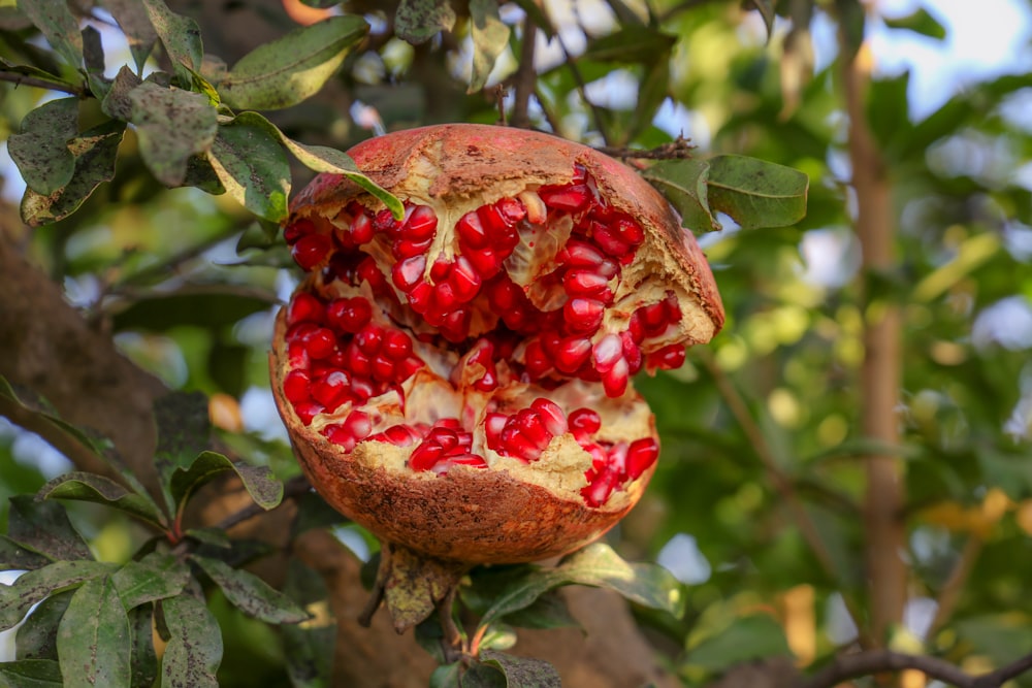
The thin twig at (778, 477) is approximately 0.5 cm in width.
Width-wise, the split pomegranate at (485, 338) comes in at 9.6 cm.
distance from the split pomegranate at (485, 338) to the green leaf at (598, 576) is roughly 6.5 cm
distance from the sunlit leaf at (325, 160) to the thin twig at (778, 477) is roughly 26.0 cm
